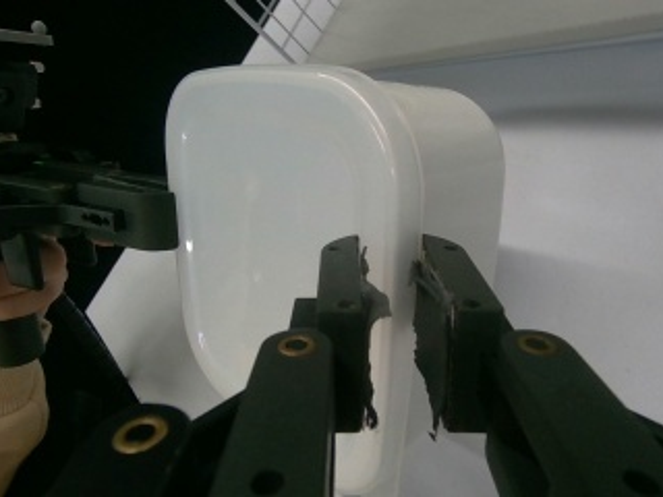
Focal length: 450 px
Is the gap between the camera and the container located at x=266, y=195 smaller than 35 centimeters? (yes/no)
yes
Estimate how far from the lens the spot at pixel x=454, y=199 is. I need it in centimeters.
roughly 12.8 centimeters
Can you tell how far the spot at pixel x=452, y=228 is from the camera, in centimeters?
roughly 13.1 centimeters
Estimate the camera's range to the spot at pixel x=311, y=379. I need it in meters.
roughly 0.061 meters
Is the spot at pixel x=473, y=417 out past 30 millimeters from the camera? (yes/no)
yes
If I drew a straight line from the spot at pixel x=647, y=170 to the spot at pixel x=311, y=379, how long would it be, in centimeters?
roughly 17.0 centimeters
